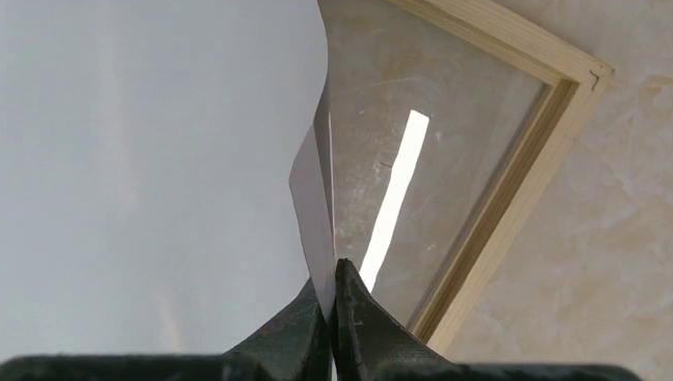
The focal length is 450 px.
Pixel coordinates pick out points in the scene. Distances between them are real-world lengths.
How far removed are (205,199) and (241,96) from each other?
0.06m

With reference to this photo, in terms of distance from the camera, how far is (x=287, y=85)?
9.03 inches

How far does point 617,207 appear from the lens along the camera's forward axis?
0.28 m

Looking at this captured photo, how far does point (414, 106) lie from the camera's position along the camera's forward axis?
9.68 inches

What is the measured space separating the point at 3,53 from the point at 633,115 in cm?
33.9

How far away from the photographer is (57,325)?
27.6cm

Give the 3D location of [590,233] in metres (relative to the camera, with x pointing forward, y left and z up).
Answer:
(0.282, -0.163, -0.028)

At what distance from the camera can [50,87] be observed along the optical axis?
22.9cm

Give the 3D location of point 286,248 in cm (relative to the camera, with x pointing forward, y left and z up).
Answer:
(26.3, 2.9, -3.4)

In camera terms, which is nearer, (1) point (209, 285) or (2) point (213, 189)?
(2) point (213, 189)

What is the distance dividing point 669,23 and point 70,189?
1.122 ft

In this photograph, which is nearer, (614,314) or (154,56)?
(154,56)

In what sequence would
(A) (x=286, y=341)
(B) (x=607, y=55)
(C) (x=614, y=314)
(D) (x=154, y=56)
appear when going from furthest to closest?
(C) (x=614, y=314), (B) (x=607, y=55), (D) (x=154, y=56), (A) (x=286, y=341)

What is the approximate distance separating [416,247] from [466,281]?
3.6cm

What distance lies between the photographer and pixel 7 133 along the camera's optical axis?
237mm

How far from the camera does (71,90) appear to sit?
230mm

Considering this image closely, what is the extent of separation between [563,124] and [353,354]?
0.21m

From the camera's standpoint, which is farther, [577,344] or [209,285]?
[577,344]

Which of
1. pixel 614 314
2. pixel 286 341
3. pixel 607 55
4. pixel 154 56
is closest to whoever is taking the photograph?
pixel 286 341

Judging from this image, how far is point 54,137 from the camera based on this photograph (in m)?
0.24

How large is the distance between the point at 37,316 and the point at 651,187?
388 mm

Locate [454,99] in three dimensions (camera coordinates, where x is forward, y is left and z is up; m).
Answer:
(0.246, -0.064, 0.050)

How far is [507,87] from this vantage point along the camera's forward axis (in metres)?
0.25
